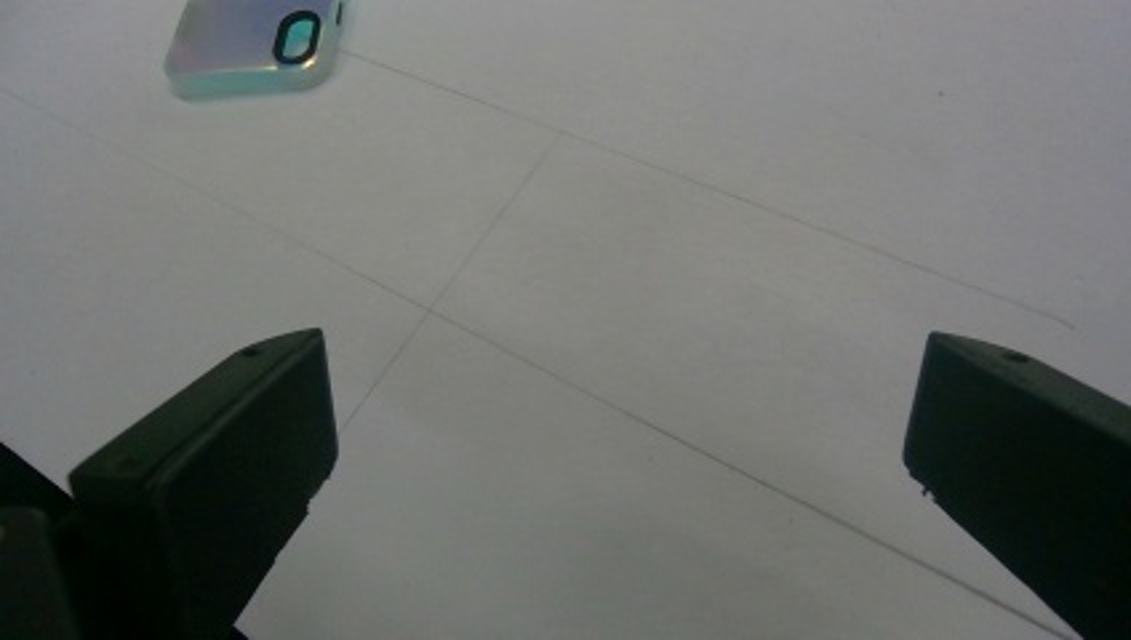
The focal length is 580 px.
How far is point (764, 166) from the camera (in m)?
0.22
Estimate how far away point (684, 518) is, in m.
0.17
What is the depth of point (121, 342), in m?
0.21
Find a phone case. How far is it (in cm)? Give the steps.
Pixel: (260, 49)
Edge pixels: (169, 50), (337, 50)
Apparent size = 337 − 169 = 168 px
Real size ≈ 7.9 cm
Distance from the camera = focal length × real size ÷ apparent size = 580 × 7.9 ÷ 168 = 27.3 cm
